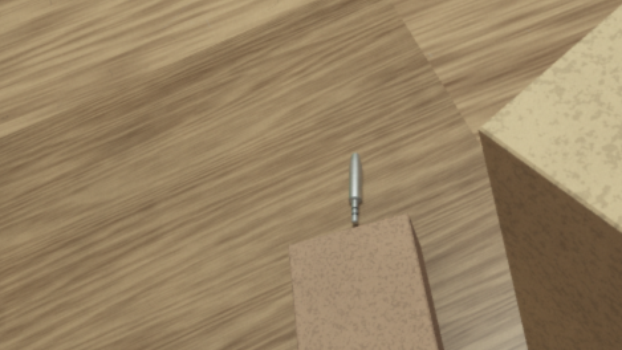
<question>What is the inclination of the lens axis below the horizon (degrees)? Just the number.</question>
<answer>51</answer>
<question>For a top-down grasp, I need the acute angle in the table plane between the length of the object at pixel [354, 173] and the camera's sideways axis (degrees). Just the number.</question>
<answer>87</answer>
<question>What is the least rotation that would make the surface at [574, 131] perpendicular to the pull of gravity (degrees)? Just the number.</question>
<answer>0</answer>
